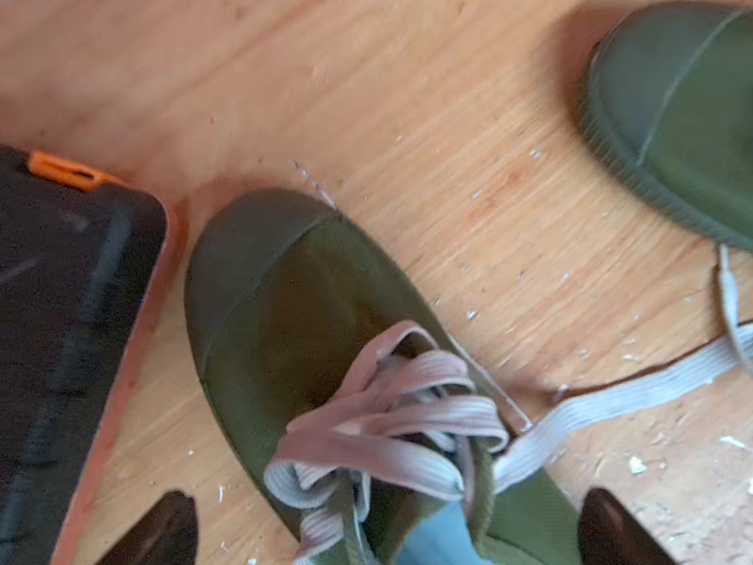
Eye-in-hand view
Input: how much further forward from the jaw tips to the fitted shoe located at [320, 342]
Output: Approximately 3.6 in.
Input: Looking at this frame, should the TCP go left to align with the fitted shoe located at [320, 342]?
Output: Yes.
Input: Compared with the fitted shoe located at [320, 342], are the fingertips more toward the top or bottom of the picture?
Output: Bottom.
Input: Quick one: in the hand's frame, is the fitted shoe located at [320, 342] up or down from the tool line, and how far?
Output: Down 1.4 in.
